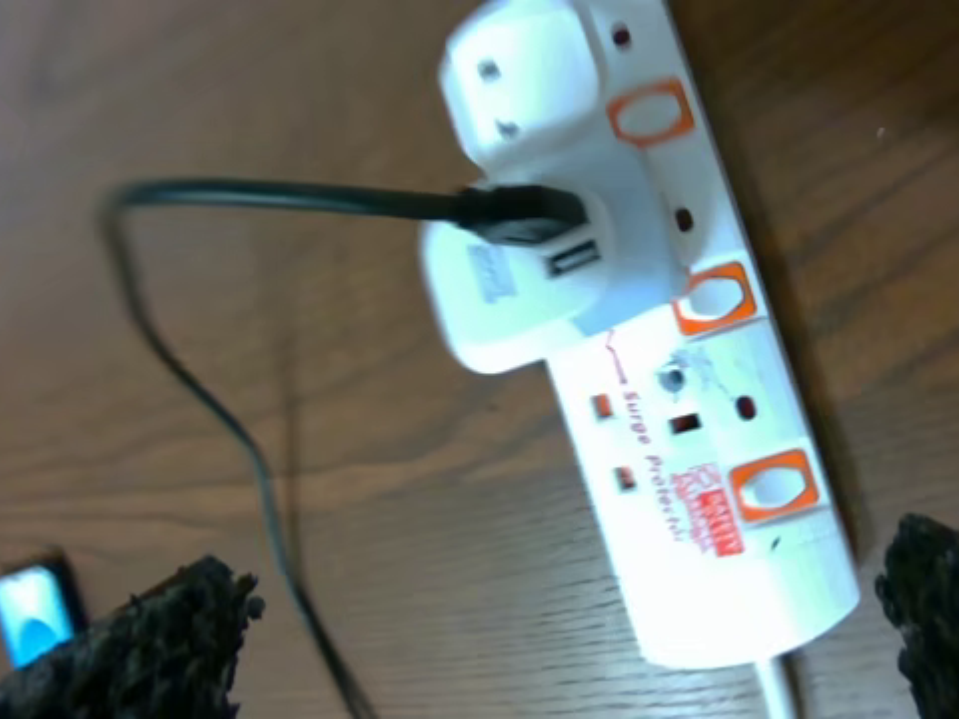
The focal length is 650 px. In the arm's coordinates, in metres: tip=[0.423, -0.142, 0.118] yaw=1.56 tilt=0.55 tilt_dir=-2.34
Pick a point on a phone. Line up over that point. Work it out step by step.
Phone: pixel (36, 608)
Where the gripper would land: (677, 462)
Error right in the picture ≈ -0.368 m
Error up in the picture ≈ -0.128 m
Picture right, in the arm's axes = (cos(yaw), sin(yaw)) = (cos(1.56), sin(1.56)) = (0.011, 1.000)
Picture up, in the arm's axes = (-sin(yaw), cos(yaw)) = (-1.000, 0.011)
Move = error right × picture right + error up × picture up = -0.368 × (0.011, 1.000) + (-0.128) × (-1.000, 0.011) = (0.124, -0.369) m
Target = tip + move = (0.423, -0.142) + (0.124, -0.369) = (0.547, -0.511) m
Length of the move = √(0.124² + (-0.369)²) = 0.389 m
Lined up already (within 0.02 m)? 0.389 ≥ 0.02, so no
